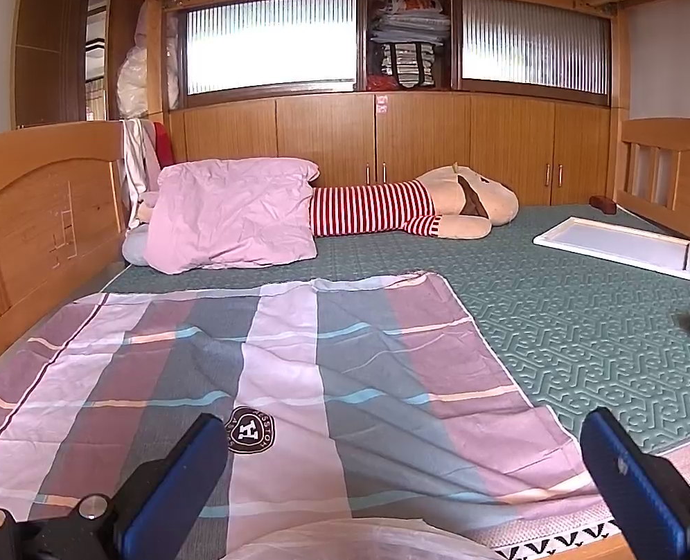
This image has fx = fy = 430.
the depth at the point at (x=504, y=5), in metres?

1.399 m.

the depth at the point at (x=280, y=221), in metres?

1.182 m.

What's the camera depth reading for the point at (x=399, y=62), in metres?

1.617 m.

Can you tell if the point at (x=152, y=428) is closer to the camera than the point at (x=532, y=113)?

Yes.

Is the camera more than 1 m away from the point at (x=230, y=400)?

No.

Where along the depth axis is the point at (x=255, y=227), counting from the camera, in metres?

1.140 m.

